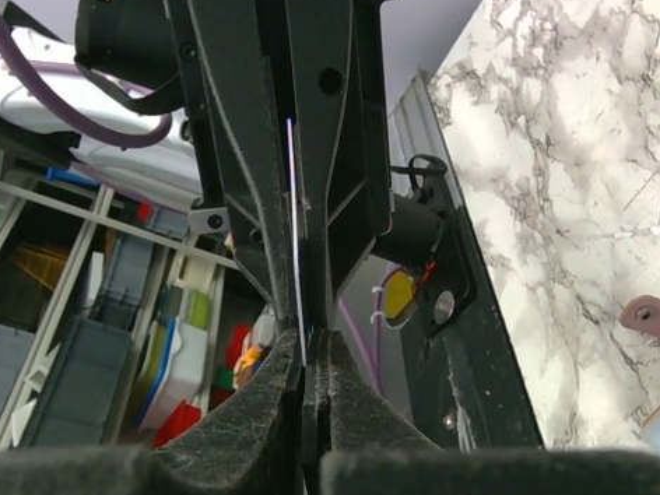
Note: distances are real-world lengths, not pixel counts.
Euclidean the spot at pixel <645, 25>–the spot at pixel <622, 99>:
2.1 inches
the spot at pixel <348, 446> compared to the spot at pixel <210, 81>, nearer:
the spot at pixel <348, 446>
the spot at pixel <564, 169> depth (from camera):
17.6 inches
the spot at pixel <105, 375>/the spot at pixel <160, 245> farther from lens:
the spot at pixel <160, 245>
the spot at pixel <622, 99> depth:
16.2 inches
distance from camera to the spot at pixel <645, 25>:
16.3 inches
